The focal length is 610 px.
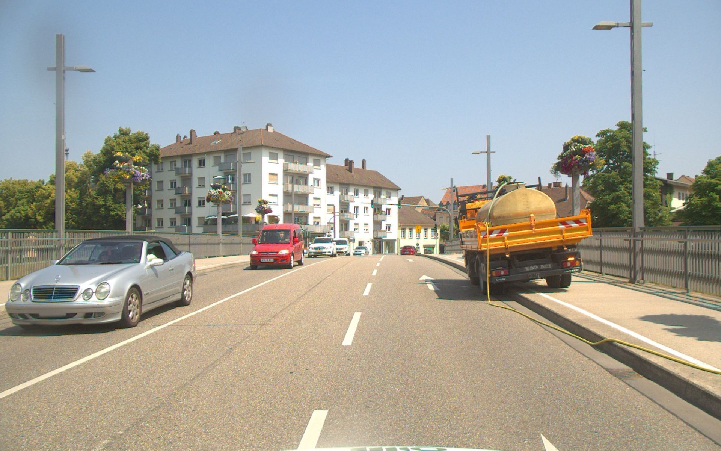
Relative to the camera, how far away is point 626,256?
51.0 ft

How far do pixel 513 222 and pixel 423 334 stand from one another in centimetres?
543

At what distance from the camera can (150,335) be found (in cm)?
864

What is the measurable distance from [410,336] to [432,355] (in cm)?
119

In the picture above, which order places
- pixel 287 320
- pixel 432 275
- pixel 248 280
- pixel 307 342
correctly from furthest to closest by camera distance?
pixel 432 275
pixel 248 280
pixel 287 320
pixel 307 342

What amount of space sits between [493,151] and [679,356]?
1240 inches

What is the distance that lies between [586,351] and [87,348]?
6.32 m

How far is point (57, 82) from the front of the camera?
18526mm

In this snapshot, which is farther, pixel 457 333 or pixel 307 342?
pixel 457 333

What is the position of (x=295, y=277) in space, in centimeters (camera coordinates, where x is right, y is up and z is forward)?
(-219, -164, 1867)

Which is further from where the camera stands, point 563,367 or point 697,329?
point 697,329

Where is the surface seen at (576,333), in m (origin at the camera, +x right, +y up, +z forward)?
(3.01, -1.52, 8.70)

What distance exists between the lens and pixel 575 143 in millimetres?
19010

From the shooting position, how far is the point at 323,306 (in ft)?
38.1

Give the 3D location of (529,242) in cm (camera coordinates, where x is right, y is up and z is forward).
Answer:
(342, -41, 1273)

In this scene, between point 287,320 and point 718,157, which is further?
point 718,157

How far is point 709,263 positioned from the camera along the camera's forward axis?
1149 centimetres

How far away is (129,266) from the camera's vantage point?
1006cm

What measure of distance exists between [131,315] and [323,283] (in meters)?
7.32

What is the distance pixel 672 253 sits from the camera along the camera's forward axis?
12995mm

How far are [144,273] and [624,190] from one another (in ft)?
177

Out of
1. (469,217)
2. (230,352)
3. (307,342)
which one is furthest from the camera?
(469,217)

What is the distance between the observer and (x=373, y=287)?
1546 cm
